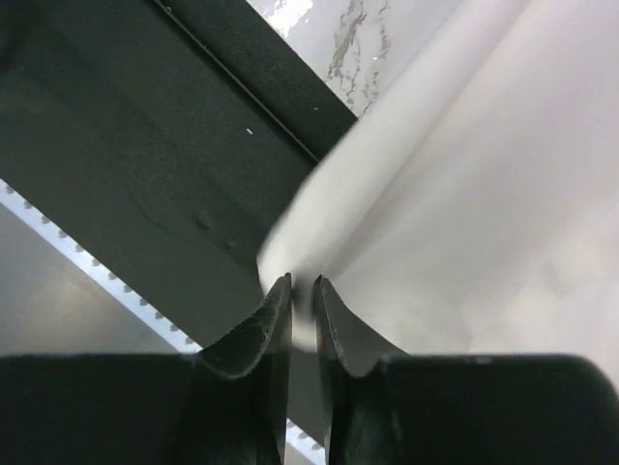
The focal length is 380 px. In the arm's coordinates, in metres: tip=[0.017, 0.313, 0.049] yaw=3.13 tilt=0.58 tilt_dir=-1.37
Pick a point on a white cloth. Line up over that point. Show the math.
White cloth: at (458, 218)
Where the gripper would land: (307, 273)
Error right in the picture ≈ 0.065 m
Error up in the picture ≈ 0.021 m
Picture right, in the arm's axes = (cos(yaw), sin(yaw)) = (cos(3.13), sin(3.13)) = (-1.000, 0.012)
Picture up, in the arm's axes = (-sin(yaw), cos(yaw)) = (-0.012, -1.000)
Move = error right × picture right + error up × picture up = 0.065 × (-1.000, 0.012) + 0.021 × (-0.012, -1.000) = (-0.065, -0.020) m
Target = tip + move = (0.017, 0.313) + (-0.065, -0.020) = (-0.048, 0.293) m
Distance to move = √((-0.065)² + (-0.020)²) = 0.068 m
Already lined up (within 0.02 m)? 0.068 ≥ 0.02, so no
